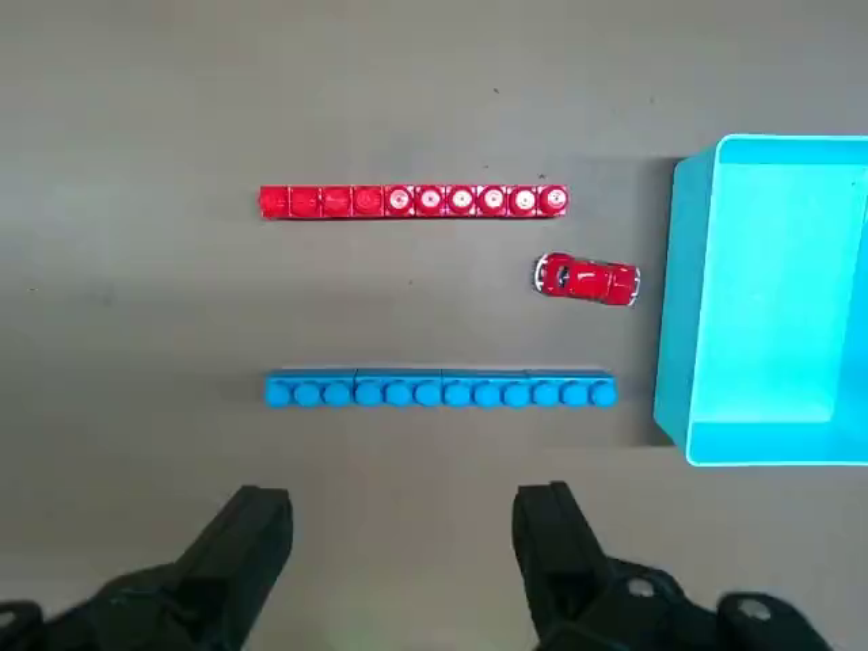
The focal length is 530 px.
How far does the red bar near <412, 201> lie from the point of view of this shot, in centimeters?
Roughly 52.8 cm.
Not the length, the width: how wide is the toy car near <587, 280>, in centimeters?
roughly 4.2 cm
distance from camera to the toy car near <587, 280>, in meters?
0.563 m.
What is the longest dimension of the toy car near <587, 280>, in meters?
My estimate is 0.111 m.
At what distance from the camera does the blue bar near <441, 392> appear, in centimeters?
It's roughly 57.2 cm from the lens.
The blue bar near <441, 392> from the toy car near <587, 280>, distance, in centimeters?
Looks like 19.9 cm.
